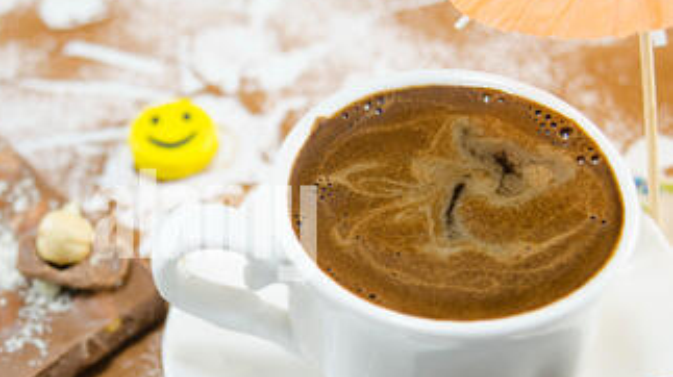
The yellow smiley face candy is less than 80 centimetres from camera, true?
yes
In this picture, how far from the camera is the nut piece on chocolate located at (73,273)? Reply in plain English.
The nut piece on chocolate located at (73,273) appears at a camera distance of 31.8 centimetres.
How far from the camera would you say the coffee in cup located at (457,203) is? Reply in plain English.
From the viewpoint of this photo, the coffee in cup located at (457,203) is 27.0 centimetres away.
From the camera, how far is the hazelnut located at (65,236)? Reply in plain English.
Looking through the camera, the hazelnut located at (65,236) is about 31.8 centimetres away.
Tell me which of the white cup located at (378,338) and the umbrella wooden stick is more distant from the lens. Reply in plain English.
Between the white cup located at (378,338) and the umbrella wooden stick, the greater distance from the camera belongs to the umbrella wooden stick.
